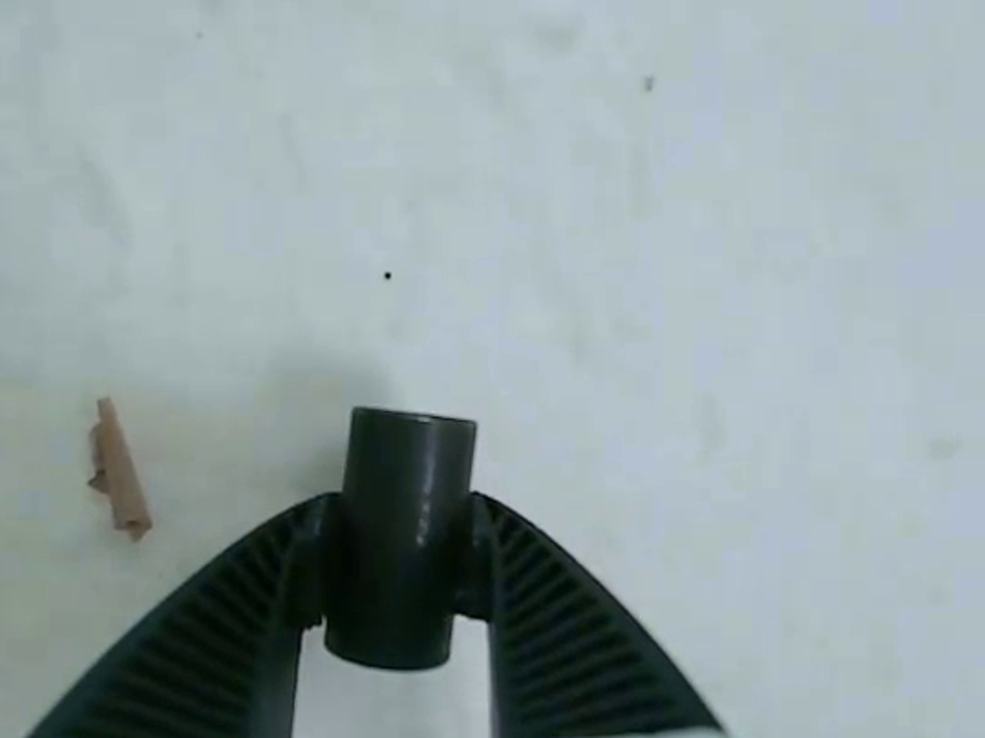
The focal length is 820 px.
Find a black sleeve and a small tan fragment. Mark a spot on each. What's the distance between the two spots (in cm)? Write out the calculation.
Black sleeve: pixel (401, 541), depth ≈ 11.5 cm
Small tan fragment: pixel (117, 468), depth ≈ 13.0 cm
Gap across the image ≈ 4.6 cm
Depth gap = 13.0 - 11.5 = 1.5 cm
Straight-line distance = √(gap across the image² + depth gap²) = √(4.6² + 1.5²) = 4.8 cm
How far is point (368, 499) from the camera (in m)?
0.116
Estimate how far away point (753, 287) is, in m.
0.135
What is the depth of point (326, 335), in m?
0.131
